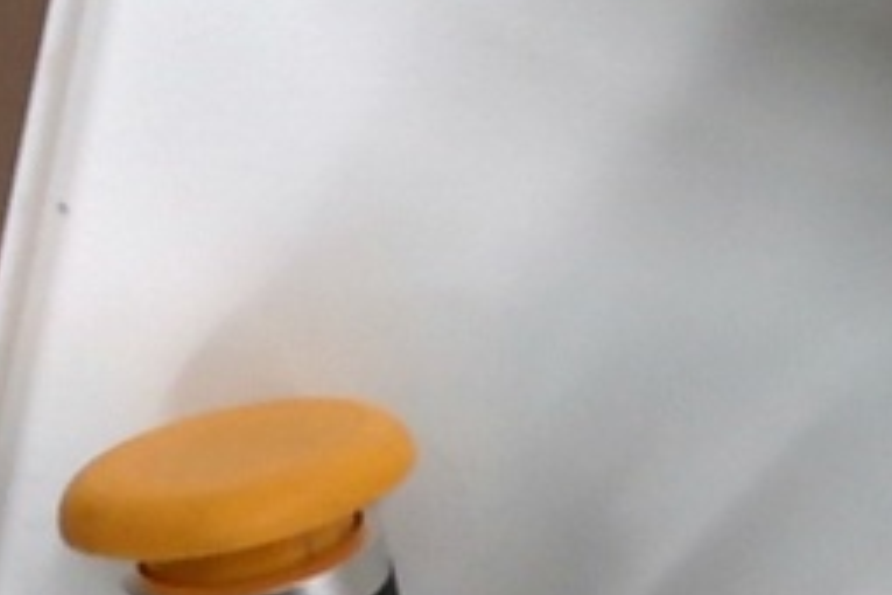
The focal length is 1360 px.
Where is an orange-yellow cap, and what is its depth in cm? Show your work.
Location: (246, 495)
Edges: (66, 536), (411, 459)
Size in pixels = √((411 − 66)² + (536 − 459)²) = 353 px
Real size ≈ 3.9 cm
Depth = focal length × real size / size in pixels = 1360 × 3.9 / 353 = 15.0 cm
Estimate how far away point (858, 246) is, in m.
0.178
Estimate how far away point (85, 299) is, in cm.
16.3
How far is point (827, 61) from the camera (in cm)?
17.0
